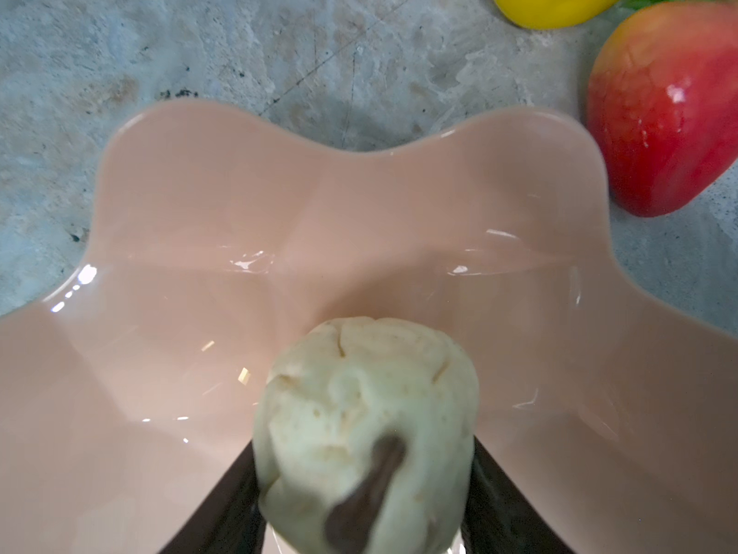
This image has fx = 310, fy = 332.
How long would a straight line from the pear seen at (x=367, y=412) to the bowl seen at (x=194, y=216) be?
7 cm.
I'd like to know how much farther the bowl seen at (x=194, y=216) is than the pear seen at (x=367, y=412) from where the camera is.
2 cm.
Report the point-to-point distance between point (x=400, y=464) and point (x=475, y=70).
16 cm.
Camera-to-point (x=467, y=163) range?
9 cm.
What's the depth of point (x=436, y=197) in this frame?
9 cm.
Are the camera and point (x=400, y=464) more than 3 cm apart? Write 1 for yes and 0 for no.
1
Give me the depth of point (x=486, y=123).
8 cm.
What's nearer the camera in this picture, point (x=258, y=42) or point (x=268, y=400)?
Point (x=268, y=400).
